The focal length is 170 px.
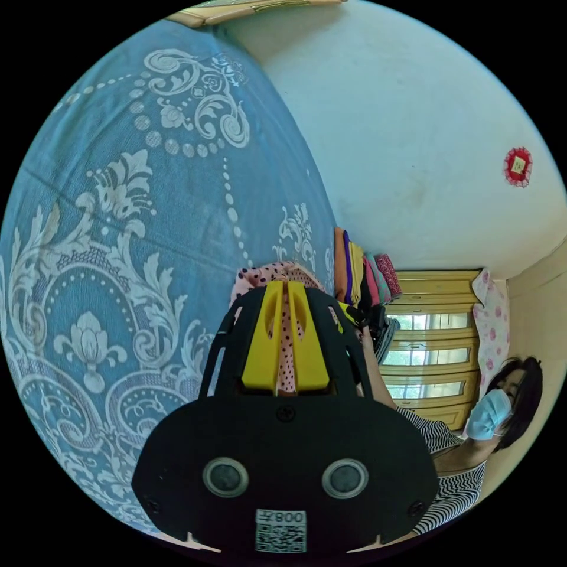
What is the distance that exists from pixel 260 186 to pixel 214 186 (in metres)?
0.129

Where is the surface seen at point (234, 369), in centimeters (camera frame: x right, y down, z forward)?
(-2.2, 3.5, 6.5)

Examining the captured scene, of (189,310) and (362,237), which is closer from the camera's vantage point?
(189,310)

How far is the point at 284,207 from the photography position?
15.49 inches

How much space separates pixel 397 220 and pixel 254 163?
115.1 centimetres

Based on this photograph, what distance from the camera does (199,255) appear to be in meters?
0.192

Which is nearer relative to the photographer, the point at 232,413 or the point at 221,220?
the point at 232,413

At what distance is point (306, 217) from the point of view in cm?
53.5

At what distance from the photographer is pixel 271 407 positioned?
1.90 inches

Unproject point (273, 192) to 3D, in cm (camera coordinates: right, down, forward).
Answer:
(-2.8, -22.1, 34.8)

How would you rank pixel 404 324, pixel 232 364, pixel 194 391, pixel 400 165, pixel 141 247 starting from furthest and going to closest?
1. pixel 404 324
2. pixel 400 165
3. pixel 194 391
4. pixel 141 247
5. pixel 232 364

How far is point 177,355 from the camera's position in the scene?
6.30 inches

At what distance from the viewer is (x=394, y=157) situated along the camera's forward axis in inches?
20.72

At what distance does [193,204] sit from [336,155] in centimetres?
74.7

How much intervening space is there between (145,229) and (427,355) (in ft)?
8.046

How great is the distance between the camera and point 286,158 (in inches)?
15.52

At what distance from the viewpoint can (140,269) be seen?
0.412ft

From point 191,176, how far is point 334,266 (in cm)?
94.1

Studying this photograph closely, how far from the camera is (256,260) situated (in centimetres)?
30.1

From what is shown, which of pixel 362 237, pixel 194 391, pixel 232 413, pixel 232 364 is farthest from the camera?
pixel 362 237

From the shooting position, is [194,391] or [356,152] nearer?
[194,391]

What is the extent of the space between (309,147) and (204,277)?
74.6 centimetres

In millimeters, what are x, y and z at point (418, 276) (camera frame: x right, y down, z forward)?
(1686, -145, 1703)
